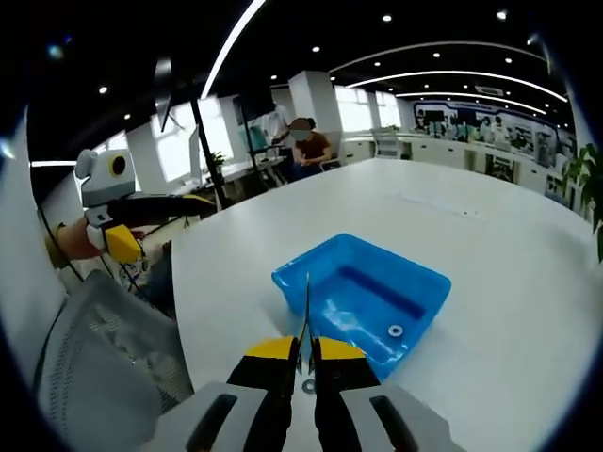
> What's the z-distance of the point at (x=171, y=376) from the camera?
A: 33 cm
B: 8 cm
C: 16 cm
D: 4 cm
C
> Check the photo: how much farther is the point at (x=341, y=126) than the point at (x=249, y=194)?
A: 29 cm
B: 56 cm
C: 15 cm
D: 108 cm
D
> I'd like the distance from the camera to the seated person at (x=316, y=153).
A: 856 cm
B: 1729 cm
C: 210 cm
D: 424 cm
C
